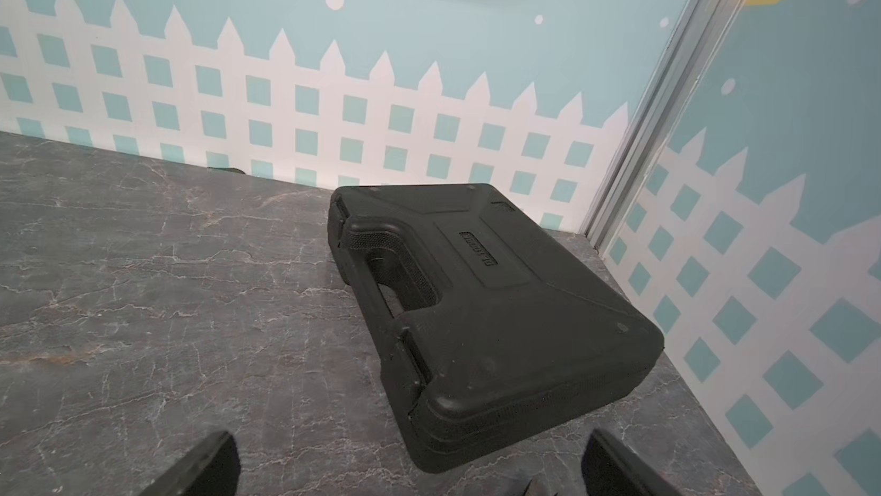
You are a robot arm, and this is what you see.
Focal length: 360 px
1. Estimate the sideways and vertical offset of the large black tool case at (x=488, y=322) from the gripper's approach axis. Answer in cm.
right: 4.8 centimetres and down: 4.8 centimetres
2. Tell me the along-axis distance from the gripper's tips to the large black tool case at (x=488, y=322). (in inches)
4.9 inches
